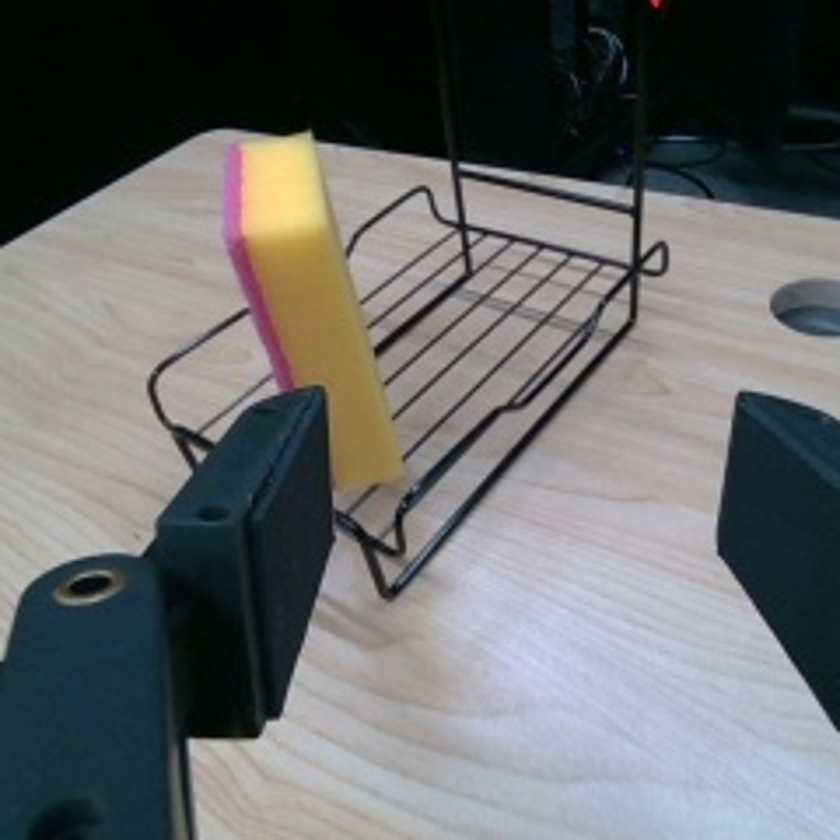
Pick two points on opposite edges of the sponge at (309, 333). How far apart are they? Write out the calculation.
Physical size ≈ 12.3 cm
Edges: (256, 141), (353, 488)
Apparent size = sqrt((353 - 256)^2 + (488 - 141)^2) = 360 px
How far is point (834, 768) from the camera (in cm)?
22.0
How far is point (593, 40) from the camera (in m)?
1.759
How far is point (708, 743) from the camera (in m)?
0.231
